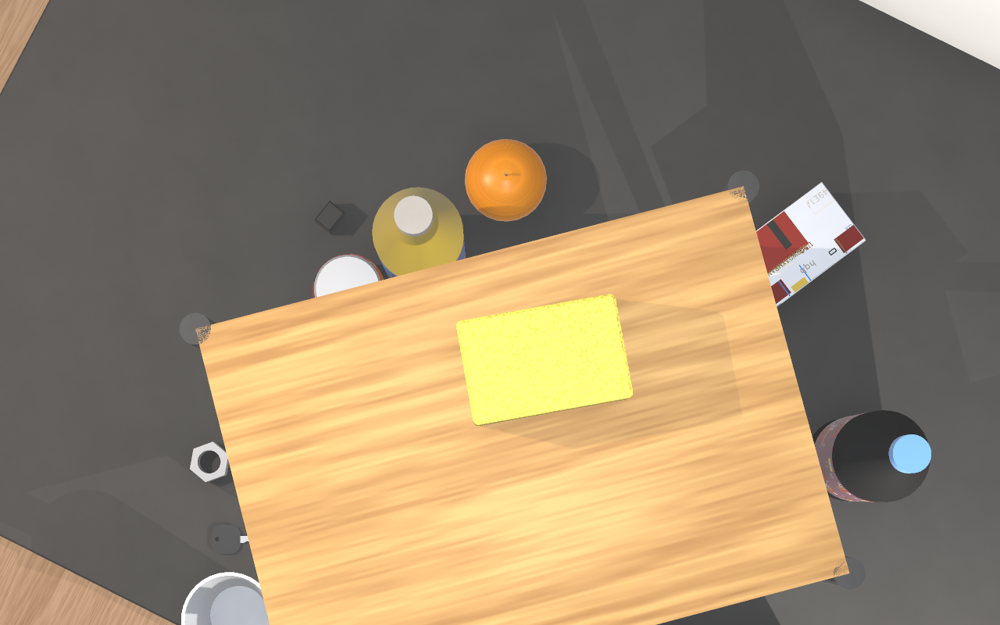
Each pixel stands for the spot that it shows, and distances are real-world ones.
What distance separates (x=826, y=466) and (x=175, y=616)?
1.973ft

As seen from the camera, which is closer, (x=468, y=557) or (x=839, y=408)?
(x=468, y=557)

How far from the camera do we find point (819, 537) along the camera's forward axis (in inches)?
57.15

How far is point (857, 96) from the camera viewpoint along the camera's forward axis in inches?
78.90

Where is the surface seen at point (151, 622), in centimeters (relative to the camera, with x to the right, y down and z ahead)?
(-43.2, 38.4, 268.4)

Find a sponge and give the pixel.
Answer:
[544, 359]

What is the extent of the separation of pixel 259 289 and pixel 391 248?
0.250 m

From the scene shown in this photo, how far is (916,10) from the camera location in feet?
6.424

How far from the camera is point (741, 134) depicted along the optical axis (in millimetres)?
2000

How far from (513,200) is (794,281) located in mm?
259

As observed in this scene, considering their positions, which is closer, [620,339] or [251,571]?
[620,339]

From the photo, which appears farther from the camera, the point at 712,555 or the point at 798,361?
the point at 798,361

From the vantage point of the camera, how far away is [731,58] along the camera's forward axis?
200.6 centimetres

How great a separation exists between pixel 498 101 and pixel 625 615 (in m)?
0.688

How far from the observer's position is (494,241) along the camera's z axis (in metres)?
1.991

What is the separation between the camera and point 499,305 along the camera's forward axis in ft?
4.799

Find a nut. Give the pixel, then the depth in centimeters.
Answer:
[197,458], 195.5 centimeters

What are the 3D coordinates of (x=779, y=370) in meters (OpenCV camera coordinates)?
(0.189, 0.039, 1.461)

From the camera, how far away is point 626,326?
1.462m
